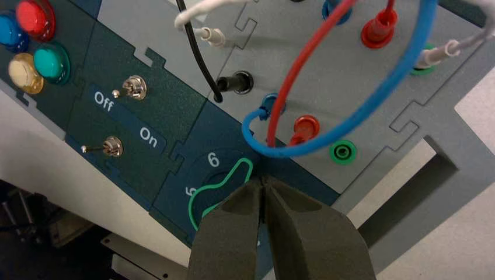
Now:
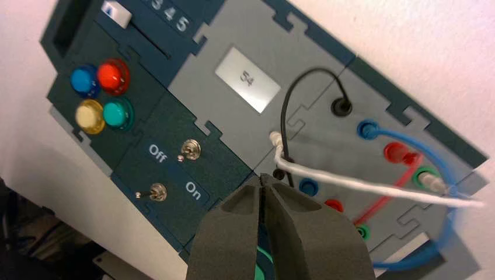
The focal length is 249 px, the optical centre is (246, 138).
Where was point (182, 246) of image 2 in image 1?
[151, 204]
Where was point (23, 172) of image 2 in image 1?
[9, 162]
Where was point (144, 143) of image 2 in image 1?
[88, 92]
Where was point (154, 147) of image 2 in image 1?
[99, 94]
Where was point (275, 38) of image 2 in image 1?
out of view
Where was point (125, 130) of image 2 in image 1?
[66, 81]
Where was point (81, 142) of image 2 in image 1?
[27, 106]
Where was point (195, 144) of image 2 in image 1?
[139, 81]
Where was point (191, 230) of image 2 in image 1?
[155, 184]
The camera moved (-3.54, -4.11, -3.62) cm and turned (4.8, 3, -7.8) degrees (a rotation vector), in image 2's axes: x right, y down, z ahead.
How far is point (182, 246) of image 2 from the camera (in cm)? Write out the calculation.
Same point in image 1: (151, 204)
Lens distortion: small
Corrected for the turn = (151, 204) rotated by (-4.8, -3, 7.8) degrees = (123, 213)
Parallax in x = 123 - 182 = -59 px
Pixels from centre = 123 - 246 = -123 px
Depth = (focal length * move right - pixels from centre * move ahead) / parallax = (249 * (-3.54) - (-123) * (-3.62)) / (-59) = (-881.46 - 445.26) / (-59) = -1326.72 / (-59) = 22.5 cm
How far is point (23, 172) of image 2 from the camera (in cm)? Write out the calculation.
Same point in image 1: (9, 162)
Lens distortion: small
Corrected for the turn = (9, 162) rotated by (-4.8, -3, 7.8) degrees = (-21, 150)
Parallax in x = -21 - 23 = -44 px
Pixels from centre = -21 - 246 = -267 px
Depth = (focal length * move right - pixels from centre * move ahead) / parallax = (249 * (-3.54) - (-267) * (-3.62)) / (-44) = (-881.46 - 966.54) / (-44) = -1848 / (-44) = 42.0 cm
